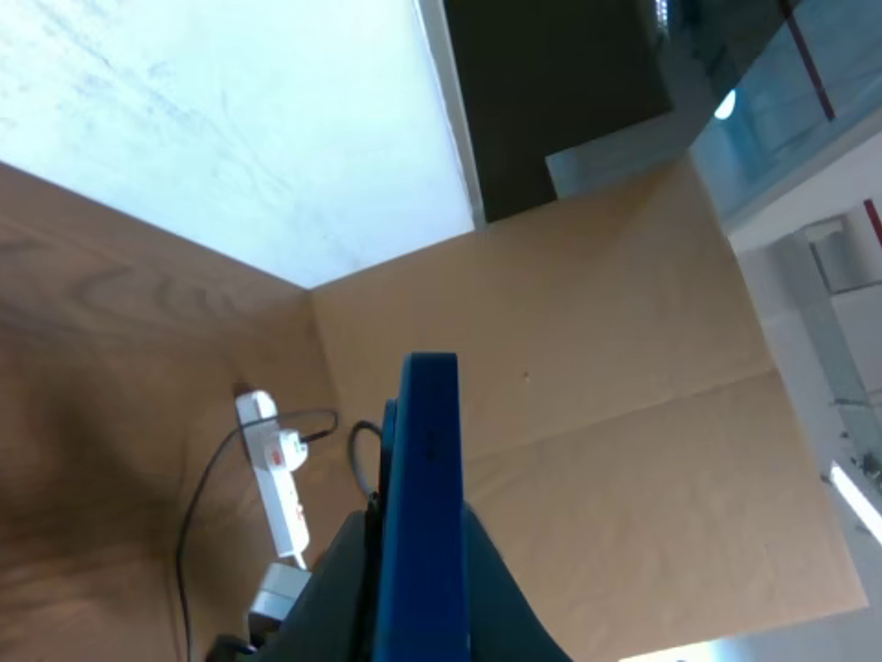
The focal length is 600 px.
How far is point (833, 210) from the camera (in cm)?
269.0
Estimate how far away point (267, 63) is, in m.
0.452
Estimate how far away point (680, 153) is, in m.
1.063
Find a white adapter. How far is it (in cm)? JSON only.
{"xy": [278, 451], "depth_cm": 71.4}
